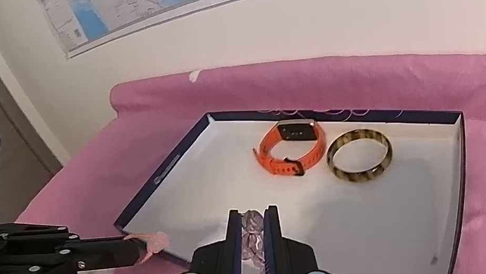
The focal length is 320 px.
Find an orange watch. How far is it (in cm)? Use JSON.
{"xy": [287, 130], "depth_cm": 33.8}
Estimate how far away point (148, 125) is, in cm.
53.8
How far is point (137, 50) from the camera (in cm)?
57.2
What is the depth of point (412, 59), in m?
0.309
